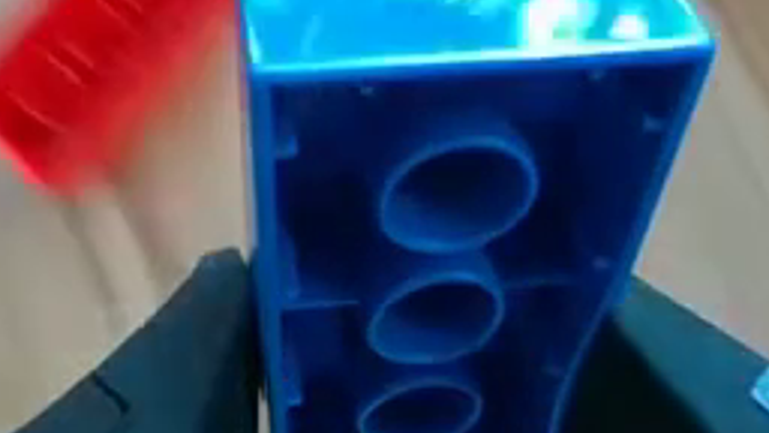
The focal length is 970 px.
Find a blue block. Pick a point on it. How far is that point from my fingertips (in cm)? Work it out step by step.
Where the fingertips would meet: at (403, 292), depth ≈ 10.9 cm
Blue block: at (479, 46), depth ≈ 6.3 cm
Ahead = object depth - fingertip depth = 6.3 - 10.9 = -4.6 cm
Right of the fingertips ≈ 0.0 cm
Down from the fingertips ≈ -2.4 cm
Total distance = sqrt(ahead^2 + right^2 + down^2) = sqrt((-4.6)^2 + 0.0^2 + (-2.4)^2) = 5.2 cm
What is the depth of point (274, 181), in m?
0.069
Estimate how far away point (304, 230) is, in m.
0.075
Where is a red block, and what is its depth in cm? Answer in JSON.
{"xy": [58, 94], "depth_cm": 20.8}
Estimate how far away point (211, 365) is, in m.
0.076
